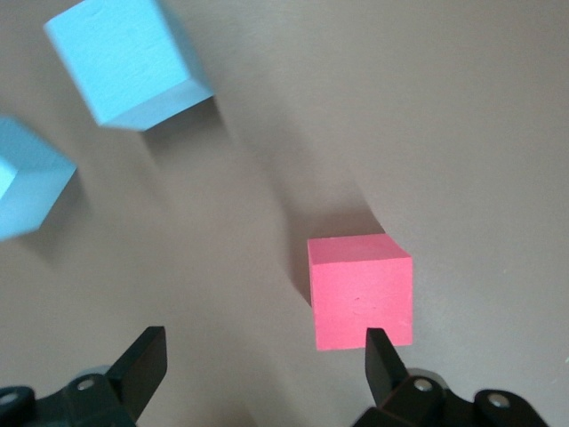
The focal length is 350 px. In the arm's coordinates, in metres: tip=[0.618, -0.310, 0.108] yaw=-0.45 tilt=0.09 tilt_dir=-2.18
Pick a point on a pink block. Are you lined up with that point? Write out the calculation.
Pink block: at (360, 273)
Going straight down, the gripper lands at: (276, 270)
Error right in the image ~ 0.055 m
Error up in the image ~ 0.018 m
Image right, in the arm's axes = (cos(yaw), sin(yaw)) = (cos(-0.45), sin(-0.45)) = (0.900, -0.435)
Image up, in the arm's axes = (-sin(yaw), cos(yaw)) = (0.435, 0.900)
Move = error right * image right + error up * image up = 0.055 * (0.900, -0.435) + 0.018 * (0.435, 0.900) = (0.057, -0.008) m
Target = tip + move = (0.618, -0.310) + (0.057, -0.008) = (0.675, -0.318) m
Length of the move = sqrt(0.057**2 + (-0.008)**2) = 0.058 m
Lined up (within 0.02 m)? 0.058 >= 0.02, so no
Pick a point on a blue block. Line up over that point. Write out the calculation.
Blue block: at (127, 53)
Going straight down, the gripper lands at: (276, 270)
Error right in the image ~ -0.077 m
Error up in the image ~ 0.148 m
Image right, in the arm's axes = (cos(yaw), sin(yaw)) = (cos(-0.45), sin(-0.45)) = (0.900, -0.435)
Image up, in the arm's axes = (-sin(yaw), cos(yaw)) = (0.435, 0.900)
Move = error right * image right + error up * image up = -0.077 * (0.900, -0.435) + 0.148 * (0.435, 0.900) = (-0.005, 0.167) m
Target = tip + move = (0.618, -0.310) + (-0.005, 0.167) = (0.613, -0.143) m
Length of the move = sqrt((-0.005)**2 + 0.167**2) = 0.167 m
Lined up to begin with (within 0.02 m)? 0.167 >= 0.02, so no
